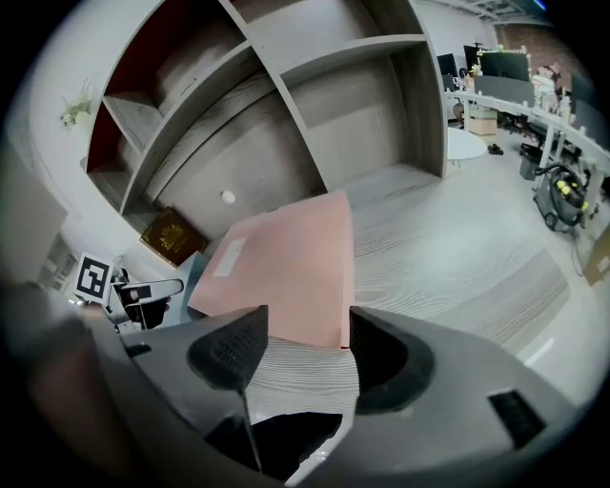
Prompt: Tell which is farther away: point column 326, row 324 or point column 371, row 265.
Response: Point column 371, row 265.

Prompt: Does point column 176, row 226 lie farther from the camera than point column 382, row 182? Reply YES or NO.
Response: YES.

Prompt: Which one is closer to the lens, point column 426, row 221 or point column 220, row 222, in this image?
Response: Point column 426, row 221.

Prompt: Let me know the depth of point column 215, row 213.
Response: 44.8 cm.

Prompt: Estimate the real-world distance between point column 371, row 265 and point column 326, row 324.
Response: 11.4 cm.

Prompt: How far is it from point column 382, row 182 over to point column 220, row 222?
Response: 53.6 cm.

